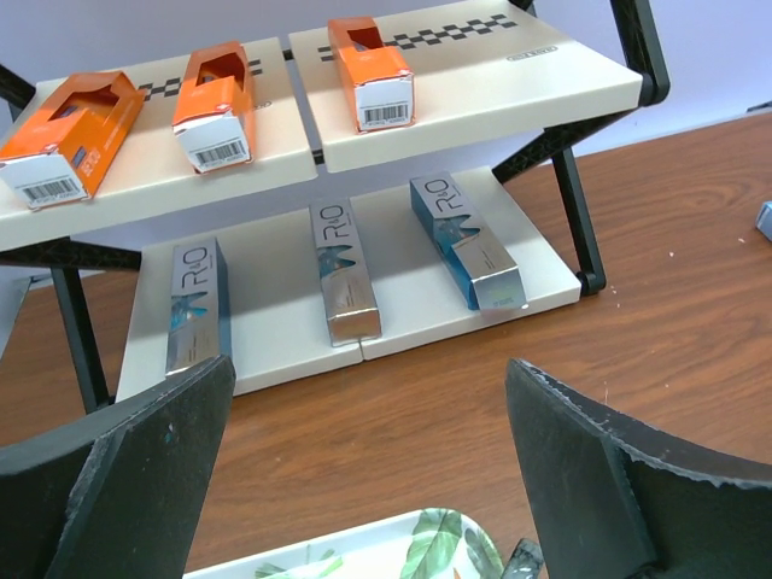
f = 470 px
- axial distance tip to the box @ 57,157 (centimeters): 15.0
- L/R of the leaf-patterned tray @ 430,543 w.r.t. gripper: right
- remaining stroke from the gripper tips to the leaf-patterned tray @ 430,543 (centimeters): 1.0
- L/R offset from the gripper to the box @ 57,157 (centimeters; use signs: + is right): -17.9
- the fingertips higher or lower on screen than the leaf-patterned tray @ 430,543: higher
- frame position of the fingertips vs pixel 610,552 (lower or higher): higher
